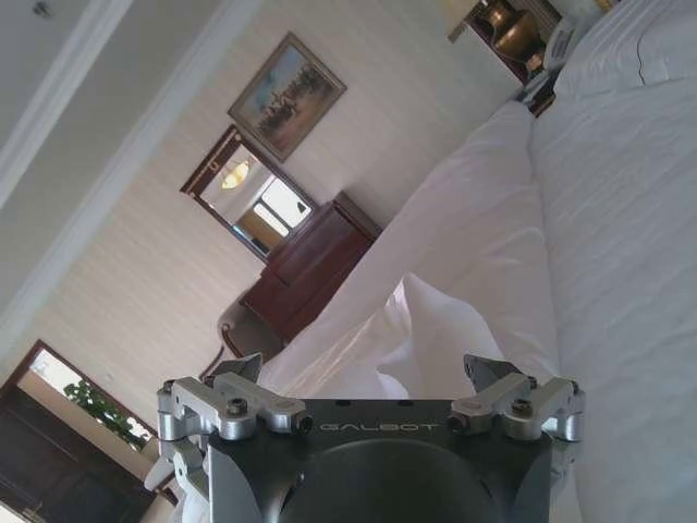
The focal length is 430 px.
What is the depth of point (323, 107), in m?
3.306
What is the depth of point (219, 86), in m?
3.341
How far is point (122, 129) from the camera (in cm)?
330.1
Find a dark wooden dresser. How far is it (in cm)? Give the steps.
Location: (306, 269)
Endpoints: (264, 320), (358, 208)
Apparent span = sqrt((358 - 264)**2 + (320 - 208)**2) = 146 px
True span ~ 115.0 cm
Distance = focal length * true span / apparent span = 430 * 115.0 / 146 = 338.7 cm
